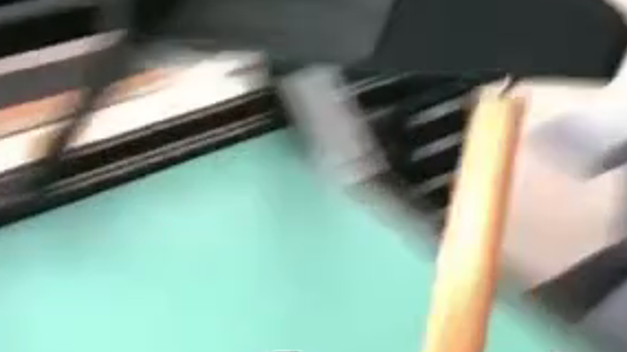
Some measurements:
What's the camera-distance offset of pixel <320, 262> beyond pixel <163, 14>? (in meters) A rough figure will do. Answer: 0.36 meters.
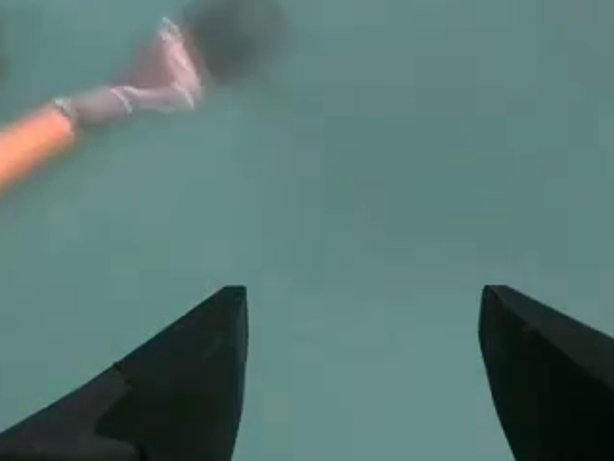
What's the camera-distance offset of pixel <129, 238> beyond pixel <152, 416>? (in meters) A rough figure will do. Answer: 0.19 meters.
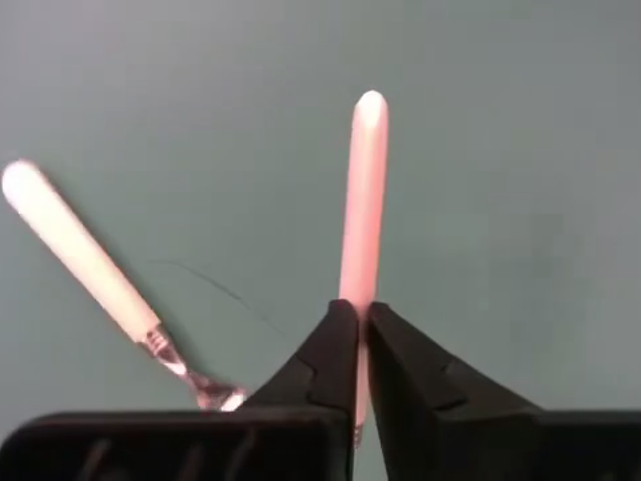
What's the camera-distance offset of pixel <90, 136> beyond pixel <379, 330>? (in meters) A rough figure will do. Answer: 0.06 meters.
